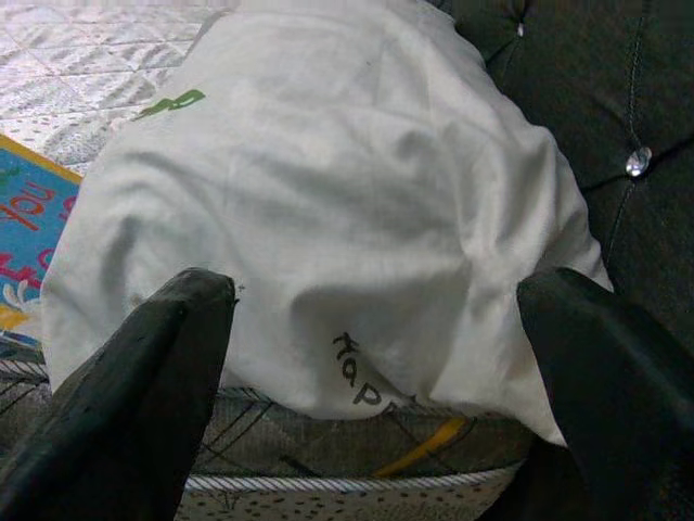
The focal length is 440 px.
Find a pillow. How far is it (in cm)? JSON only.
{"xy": [324, 194], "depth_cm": 22.7}
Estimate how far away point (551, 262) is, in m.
0.222
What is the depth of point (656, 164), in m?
0.261
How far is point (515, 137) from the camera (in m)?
0.249
